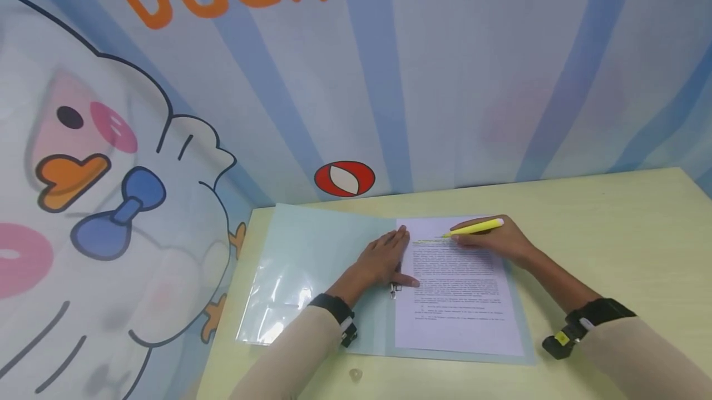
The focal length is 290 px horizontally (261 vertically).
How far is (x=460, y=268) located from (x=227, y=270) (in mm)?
503

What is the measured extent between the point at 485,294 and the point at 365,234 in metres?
0.268

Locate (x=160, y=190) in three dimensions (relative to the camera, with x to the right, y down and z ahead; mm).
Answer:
(-318, -17, 465)

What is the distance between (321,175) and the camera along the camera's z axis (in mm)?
660

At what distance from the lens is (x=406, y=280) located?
0.563 metres

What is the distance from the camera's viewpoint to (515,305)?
51.5 centimetres

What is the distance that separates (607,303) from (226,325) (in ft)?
2.146

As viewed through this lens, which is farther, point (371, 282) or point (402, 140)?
point (402, 140)

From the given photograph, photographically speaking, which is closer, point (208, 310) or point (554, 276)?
point (554, 276)

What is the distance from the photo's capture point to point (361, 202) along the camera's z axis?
0.712m

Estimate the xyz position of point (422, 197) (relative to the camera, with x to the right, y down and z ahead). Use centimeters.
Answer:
(16.0, -0.7, 70.6)

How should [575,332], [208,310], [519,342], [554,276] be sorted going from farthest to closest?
1. [208,310]
2. [519,342]
3. [554,276]
4. [575,332]

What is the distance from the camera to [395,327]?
1.752ft

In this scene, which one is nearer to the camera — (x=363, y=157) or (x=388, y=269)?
(x=388, y=269)

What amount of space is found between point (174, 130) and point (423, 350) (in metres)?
0.634

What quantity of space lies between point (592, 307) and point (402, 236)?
0.334 m

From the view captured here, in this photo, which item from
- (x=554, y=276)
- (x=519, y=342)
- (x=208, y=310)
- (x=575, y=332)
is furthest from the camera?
(x=208, y=310)

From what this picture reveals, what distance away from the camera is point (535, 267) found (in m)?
0.452

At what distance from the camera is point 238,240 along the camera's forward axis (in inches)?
27.81

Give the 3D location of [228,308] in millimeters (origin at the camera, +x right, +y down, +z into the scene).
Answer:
(-280, 262, 627)

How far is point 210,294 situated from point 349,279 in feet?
0.991

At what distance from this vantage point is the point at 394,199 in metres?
0.710

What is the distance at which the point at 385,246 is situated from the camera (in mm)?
584
